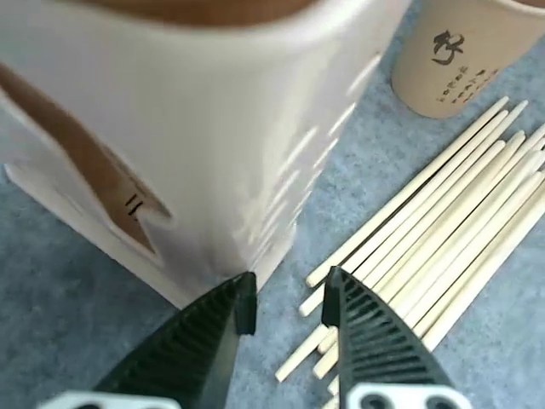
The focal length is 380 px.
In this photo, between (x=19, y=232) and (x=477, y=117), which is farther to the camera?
(x=477, y=117)

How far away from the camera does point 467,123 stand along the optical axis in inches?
10.27

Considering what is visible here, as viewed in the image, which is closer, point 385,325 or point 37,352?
point 385,325

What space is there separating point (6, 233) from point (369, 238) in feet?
0.598

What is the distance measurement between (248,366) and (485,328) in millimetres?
124

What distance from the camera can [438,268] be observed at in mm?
208

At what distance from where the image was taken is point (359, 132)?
243 millimetres

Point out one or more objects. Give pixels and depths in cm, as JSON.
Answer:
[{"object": "standing cup", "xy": [456, 59], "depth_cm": 20.9}, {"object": "loose chopsticks", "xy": [426, 239], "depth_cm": 21.5}]

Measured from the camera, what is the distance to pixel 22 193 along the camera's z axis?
19.3 cm

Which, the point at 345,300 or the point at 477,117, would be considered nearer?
the point at 345,300

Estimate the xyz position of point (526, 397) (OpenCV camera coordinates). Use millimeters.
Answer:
(120, 95, 188)

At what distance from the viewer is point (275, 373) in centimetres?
17.4

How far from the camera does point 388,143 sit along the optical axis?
0.797ft

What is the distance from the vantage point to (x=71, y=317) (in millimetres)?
173

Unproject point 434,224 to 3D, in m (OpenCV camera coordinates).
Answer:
(0.087, 0.011, 0.220)

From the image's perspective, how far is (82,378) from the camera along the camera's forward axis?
163 millimetres

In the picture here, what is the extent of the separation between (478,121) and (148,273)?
22.8 centimetres
